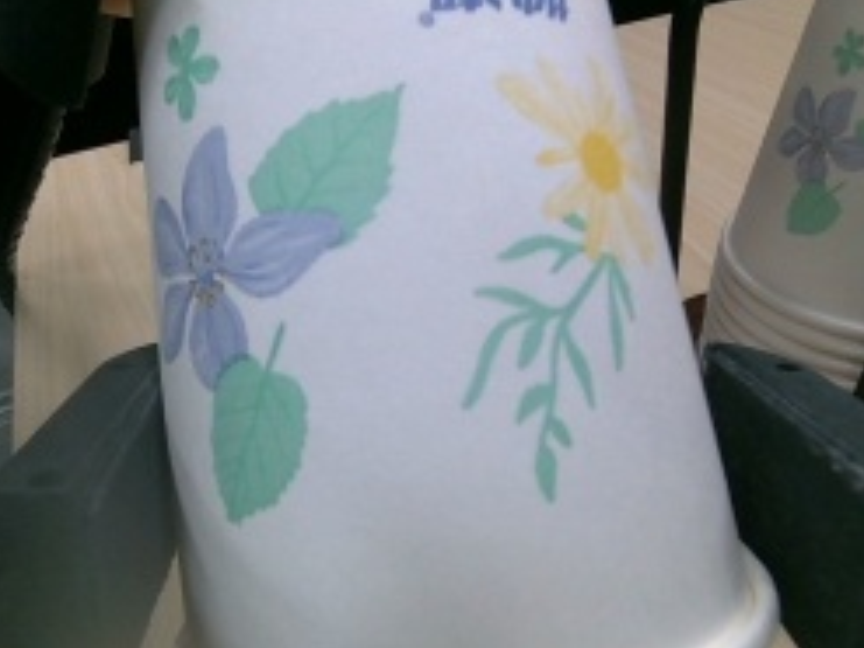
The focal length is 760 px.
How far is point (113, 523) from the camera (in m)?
0.06
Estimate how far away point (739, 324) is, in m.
0.20
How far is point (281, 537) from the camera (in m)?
0.06
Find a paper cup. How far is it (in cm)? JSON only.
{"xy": [480, 590], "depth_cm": 5.4}
